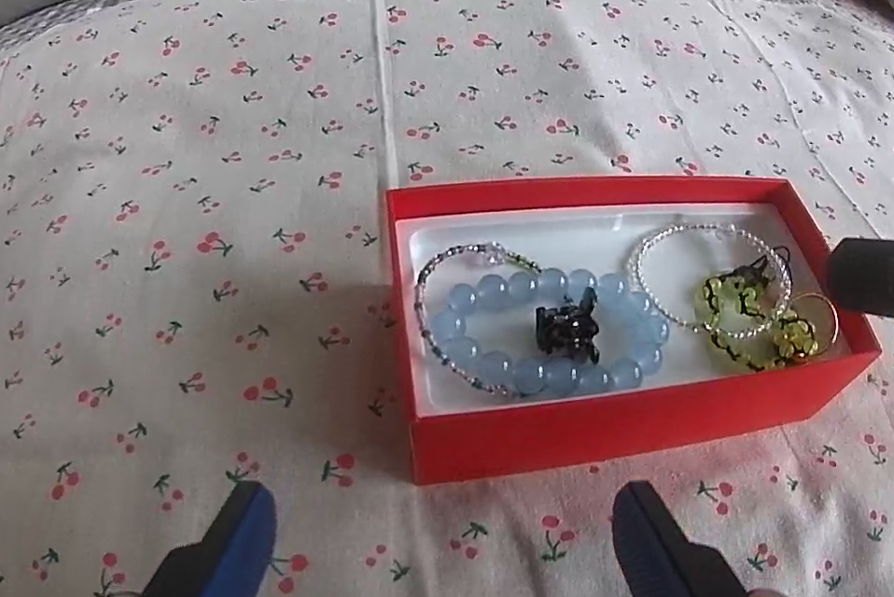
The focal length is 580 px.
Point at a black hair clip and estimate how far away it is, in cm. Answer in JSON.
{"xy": [565, 330], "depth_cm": 18.0}
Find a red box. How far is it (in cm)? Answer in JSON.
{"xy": [615, 426], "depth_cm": 17.8}
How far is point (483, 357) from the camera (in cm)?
18.2
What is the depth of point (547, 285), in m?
0.201
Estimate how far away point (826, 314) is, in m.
0.180
